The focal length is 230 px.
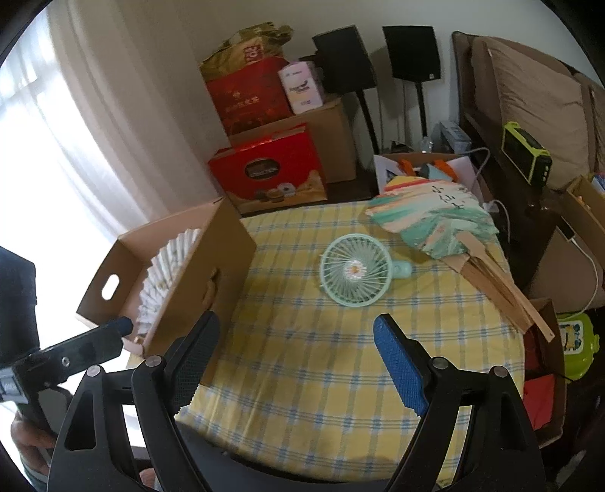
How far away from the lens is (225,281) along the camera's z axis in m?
0.308

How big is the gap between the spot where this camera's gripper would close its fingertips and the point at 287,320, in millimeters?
167

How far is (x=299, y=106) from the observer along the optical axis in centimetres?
62.1

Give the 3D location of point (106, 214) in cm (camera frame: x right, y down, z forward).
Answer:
(-44.1, -8.5, 40.3)

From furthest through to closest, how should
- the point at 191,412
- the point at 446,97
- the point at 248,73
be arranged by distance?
the point at 446,97 > the point at 248,73 > the point at 191,412

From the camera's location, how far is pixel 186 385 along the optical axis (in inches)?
2.69

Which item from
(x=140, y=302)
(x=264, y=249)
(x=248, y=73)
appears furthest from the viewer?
(x=248, y=73)

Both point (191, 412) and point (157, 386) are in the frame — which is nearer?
point (157, 386)

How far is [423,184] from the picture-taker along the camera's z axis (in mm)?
348

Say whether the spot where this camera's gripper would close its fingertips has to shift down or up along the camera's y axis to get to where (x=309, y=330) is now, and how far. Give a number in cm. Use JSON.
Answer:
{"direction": "down", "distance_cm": 5.9}

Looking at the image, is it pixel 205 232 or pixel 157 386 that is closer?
pixel 157 386

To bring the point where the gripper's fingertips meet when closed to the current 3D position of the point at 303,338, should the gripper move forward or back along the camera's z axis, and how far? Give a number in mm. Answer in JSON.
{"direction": "forward", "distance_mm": 135}

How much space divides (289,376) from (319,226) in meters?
0.238

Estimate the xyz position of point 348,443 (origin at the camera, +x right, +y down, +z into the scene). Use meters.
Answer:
(0.050, 0.187, 0.166)

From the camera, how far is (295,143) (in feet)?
1.922

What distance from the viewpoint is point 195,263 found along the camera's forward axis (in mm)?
259

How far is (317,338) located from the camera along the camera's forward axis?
0.848ft

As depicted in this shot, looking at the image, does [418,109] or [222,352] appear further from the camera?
[418,109]

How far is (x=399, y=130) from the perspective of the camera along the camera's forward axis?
89.2 centimetres

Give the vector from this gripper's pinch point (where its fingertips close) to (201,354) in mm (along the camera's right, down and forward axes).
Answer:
(-41, 7, -44)

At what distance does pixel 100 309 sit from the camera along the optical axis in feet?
1.296

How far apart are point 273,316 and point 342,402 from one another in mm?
143

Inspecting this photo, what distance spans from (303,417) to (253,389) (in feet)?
0.228

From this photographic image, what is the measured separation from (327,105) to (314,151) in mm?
158

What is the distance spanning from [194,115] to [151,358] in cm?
72.1

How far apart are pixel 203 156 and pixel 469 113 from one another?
101.0cm

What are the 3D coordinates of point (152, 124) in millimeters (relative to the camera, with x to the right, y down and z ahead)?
(-342, -301, 412)
